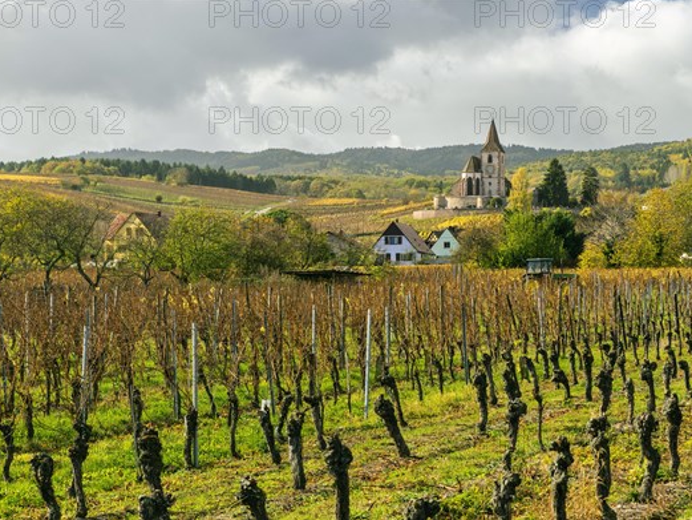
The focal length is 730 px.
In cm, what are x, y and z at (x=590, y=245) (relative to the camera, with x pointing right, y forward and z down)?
(1820, 5453, -109)

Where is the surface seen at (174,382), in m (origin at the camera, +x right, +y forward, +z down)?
(-3.00, 12.75, 2.14)

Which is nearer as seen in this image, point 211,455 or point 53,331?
point 211,455

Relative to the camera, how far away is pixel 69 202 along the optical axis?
40.6m

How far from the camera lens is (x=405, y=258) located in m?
70.6

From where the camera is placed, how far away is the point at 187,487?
9046 millimetres

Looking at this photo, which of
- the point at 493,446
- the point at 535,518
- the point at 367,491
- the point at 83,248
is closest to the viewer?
the point at 535,518

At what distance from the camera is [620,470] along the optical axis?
8676 mm

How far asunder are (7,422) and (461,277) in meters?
14.8

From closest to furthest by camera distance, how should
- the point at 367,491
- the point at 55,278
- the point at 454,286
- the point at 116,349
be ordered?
1. the point at 367,491
2. the point at 116,349
3. the point at 454,286
4. the point at 55,278

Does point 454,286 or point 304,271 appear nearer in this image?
point 454,286

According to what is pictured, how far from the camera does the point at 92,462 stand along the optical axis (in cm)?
1037

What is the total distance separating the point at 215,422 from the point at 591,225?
57545 millimetres

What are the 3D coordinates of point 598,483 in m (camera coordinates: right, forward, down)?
(2.30, 6.69, 2.04)

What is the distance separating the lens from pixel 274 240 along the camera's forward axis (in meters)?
44.0

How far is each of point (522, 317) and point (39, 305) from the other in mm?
13966

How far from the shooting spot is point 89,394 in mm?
11851

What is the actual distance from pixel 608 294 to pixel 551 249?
26959mm

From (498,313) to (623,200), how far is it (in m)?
56.1

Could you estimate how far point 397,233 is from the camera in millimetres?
71552

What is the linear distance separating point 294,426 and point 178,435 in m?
4.21

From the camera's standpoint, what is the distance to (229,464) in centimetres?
1026

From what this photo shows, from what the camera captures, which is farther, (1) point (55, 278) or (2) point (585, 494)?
(1) point (55, 278)
